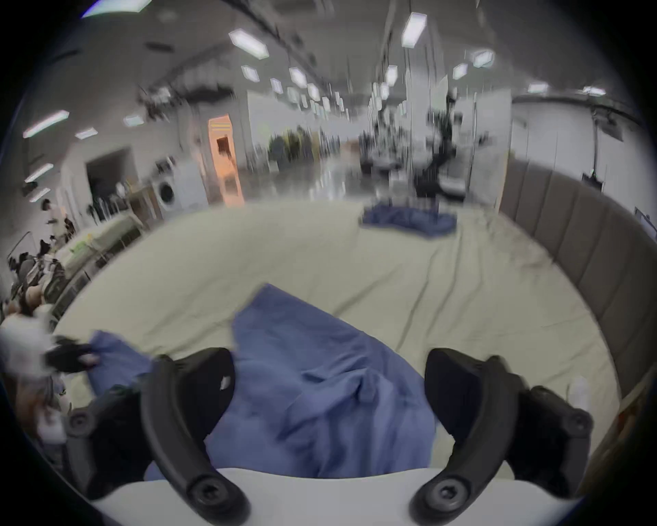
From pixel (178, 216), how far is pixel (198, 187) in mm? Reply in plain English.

2370 millimetres or so.

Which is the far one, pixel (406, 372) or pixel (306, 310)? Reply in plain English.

I think pixel (306, 310).

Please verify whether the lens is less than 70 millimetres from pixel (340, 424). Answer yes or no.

no

